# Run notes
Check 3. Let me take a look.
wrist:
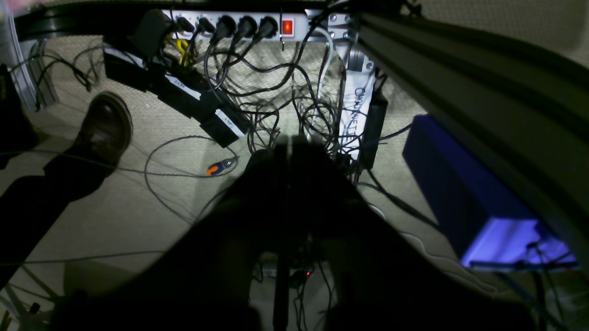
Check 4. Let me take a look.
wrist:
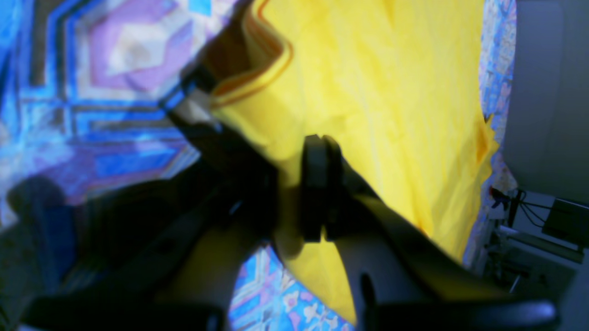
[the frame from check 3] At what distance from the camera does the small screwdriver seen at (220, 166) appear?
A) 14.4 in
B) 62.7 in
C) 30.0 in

C)

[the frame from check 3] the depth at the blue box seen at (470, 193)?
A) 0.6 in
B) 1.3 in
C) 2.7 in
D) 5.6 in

D)

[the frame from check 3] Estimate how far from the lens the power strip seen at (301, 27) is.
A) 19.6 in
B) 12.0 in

A)

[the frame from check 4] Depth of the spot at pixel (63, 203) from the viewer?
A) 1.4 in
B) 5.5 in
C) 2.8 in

C)

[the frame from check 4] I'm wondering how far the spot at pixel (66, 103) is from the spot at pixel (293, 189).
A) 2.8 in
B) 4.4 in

A)

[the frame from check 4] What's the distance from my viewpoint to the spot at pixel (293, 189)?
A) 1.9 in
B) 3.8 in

B)

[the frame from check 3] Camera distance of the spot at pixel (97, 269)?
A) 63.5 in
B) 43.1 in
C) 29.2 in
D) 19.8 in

B)

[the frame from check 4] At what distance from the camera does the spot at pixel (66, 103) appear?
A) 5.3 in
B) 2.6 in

B)

